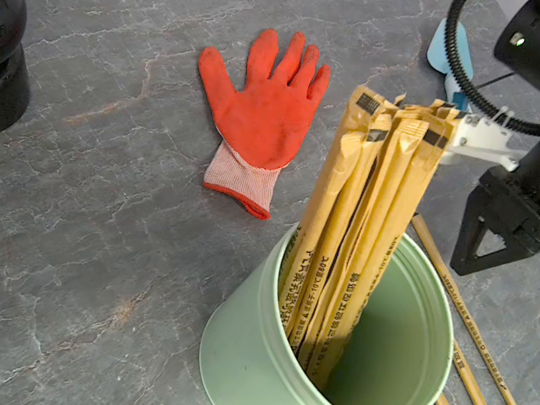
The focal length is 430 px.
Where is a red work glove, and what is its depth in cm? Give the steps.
Position in the image: (263, 109)
Endpoints: (205, 92), (304, 136)
Span in the image = √((304 − 205)² + (136 − 92)²) = 108 px
True span ≈ 10.9 cm
Depth = focal length × true span ÷ span in the image = 430 × 10.9 ÷ 108 = 43.4 cm
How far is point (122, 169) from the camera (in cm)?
37.8
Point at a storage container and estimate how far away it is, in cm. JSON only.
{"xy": [257, 368], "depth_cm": 22.2}
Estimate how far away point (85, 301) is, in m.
0.324
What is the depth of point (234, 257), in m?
0.378
